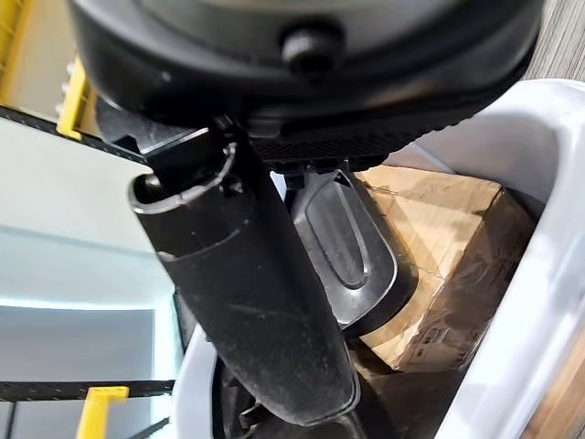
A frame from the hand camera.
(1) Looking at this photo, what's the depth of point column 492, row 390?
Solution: 12.5 centimeters.
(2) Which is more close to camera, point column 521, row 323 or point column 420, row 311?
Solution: Point column 521, row 323.
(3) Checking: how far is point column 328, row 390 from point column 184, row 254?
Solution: 6.1 centimeters.
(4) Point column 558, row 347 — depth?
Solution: 12.0 centimeters.
